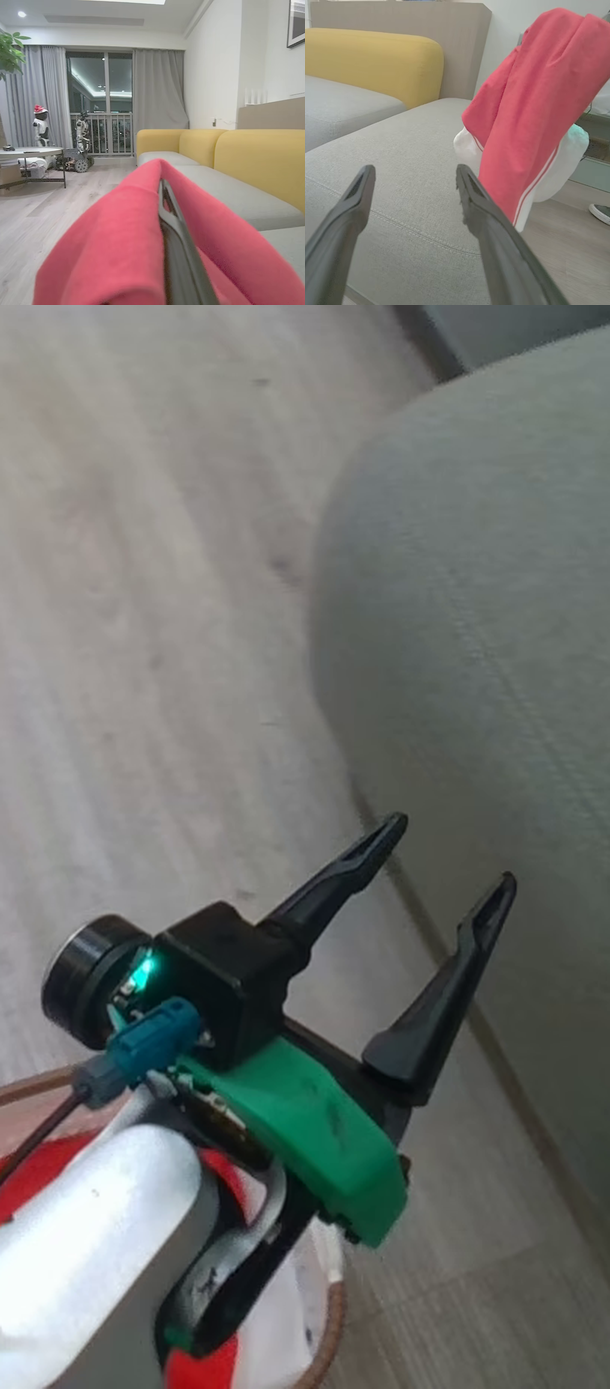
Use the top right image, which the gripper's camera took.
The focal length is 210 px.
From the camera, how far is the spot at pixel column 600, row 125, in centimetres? That's 131.3 centimetres.
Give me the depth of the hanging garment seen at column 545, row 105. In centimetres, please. 22.4 centimetres or so.
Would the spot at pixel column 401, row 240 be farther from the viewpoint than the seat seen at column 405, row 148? No
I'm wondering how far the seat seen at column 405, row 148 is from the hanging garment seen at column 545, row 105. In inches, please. Around 16.0 inches, point to point.
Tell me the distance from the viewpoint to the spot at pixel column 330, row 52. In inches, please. About 50.0 inches from the camera.
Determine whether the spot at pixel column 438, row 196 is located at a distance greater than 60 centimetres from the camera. No
